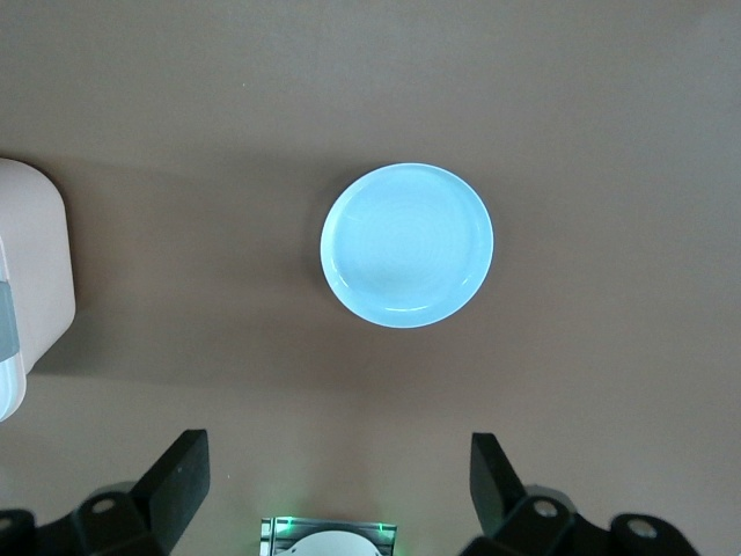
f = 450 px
**Width across the light blue plate, please. Report lengths in cm.**
Something like 18.6 cm.

**If you measured straight from the brown table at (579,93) to the light blue plate at (408,243) with a ruler, what would you get (cm)?**
Just about 22.7 cm.

**Give me the range from the camera to the brown table. Report lengths in cm.**
44.2 cm.

